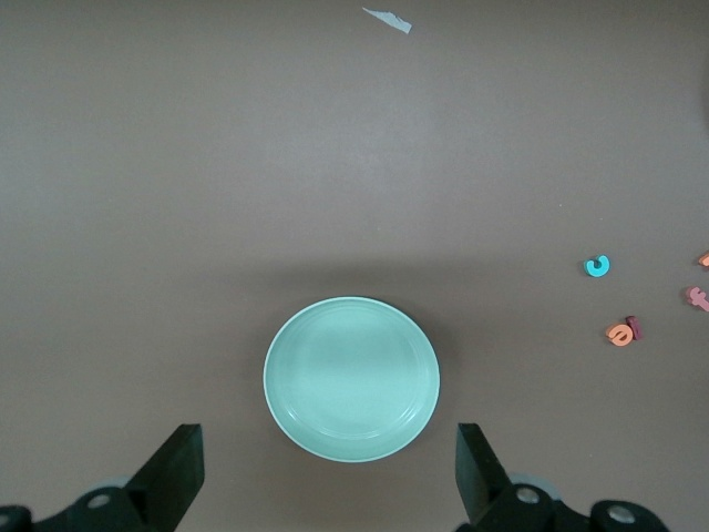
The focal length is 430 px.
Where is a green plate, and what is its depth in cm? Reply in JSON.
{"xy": [350, 370], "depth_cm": 50.0}
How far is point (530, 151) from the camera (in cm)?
45.8
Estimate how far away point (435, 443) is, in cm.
51.6
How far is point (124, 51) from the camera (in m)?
0.45
